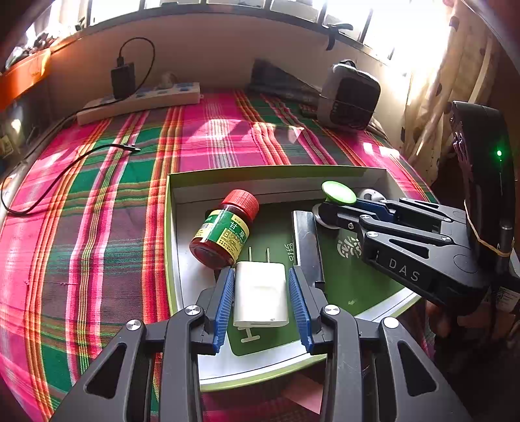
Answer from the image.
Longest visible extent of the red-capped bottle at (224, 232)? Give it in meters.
0.062 m
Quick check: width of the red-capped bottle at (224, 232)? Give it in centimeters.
3.1 cm
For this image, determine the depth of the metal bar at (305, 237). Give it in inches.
6.2 in
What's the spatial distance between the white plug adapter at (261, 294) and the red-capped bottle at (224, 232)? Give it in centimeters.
4.4 cm
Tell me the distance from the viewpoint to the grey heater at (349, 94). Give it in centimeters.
27.5 cm
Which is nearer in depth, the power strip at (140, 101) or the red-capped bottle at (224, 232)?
The red-capped bottle
